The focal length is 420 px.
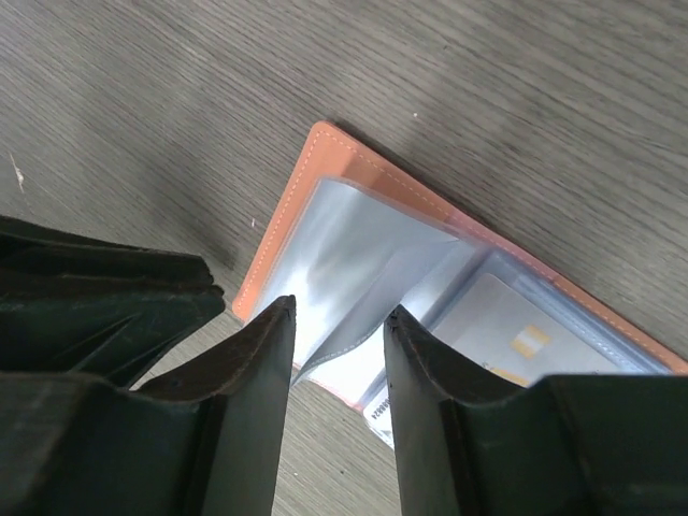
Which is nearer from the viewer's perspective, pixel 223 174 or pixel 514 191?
pixel 514 191

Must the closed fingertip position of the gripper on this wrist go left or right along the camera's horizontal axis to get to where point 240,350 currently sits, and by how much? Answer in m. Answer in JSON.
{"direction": "left", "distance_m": 0.021}

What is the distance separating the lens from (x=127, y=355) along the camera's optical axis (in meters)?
0.164

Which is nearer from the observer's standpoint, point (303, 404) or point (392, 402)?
point (392, 402)

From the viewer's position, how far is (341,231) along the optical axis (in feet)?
0.480

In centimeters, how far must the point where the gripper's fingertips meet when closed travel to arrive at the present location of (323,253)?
2.0

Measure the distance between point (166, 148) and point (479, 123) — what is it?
14.0 cm

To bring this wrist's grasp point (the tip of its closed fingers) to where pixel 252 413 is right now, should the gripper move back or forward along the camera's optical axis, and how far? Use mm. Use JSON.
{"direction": "back", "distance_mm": 65}

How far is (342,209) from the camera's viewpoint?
144mm

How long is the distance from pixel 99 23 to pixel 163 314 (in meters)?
0.135

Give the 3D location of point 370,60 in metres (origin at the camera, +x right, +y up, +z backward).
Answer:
(0.009, 0.068, -0.145)

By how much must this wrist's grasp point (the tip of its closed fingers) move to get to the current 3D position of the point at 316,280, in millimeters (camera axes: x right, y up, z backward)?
(-8, 10, -9)

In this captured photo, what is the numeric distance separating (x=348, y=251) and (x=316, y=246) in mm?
13

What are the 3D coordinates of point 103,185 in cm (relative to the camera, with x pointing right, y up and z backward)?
(-12.7, 3.8, -22.0)

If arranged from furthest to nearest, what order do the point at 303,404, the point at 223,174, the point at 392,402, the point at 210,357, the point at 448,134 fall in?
the point at 303,404, the point at 223,174, the point at 448,134, the point at 392,402, the point at 210,357

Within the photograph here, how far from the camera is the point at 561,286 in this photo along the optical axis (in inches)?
5.60

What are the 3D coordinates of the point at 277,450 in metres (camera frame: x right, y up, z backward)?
(-0.019, -0.054, -0.118)

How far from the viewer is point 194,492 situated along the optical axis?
6.1 cm

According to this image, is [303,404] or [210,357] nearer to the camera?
[210,357]

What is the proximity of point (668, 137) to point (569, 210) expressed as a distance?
0.104 ft

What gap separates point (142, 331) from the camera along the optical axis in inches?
6.41

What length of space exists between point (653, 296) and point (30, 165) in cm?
30.6

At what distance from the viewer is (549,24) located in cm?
12.1

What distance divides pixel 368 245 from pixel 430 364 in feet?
0.210

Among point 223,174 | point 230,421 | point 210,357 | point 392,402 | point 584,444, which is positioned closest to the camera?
point 584,444

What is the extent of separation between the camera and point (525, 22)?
0.123 m

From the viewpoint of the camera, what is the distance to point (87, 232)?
0.238m
